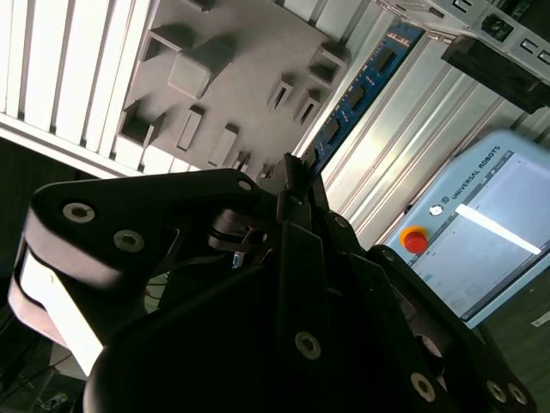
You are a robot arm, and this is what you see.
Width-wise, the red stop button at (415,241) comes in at 2.7 centimeters.
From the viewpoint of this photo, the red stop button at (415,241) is 44.9 centimeters away.
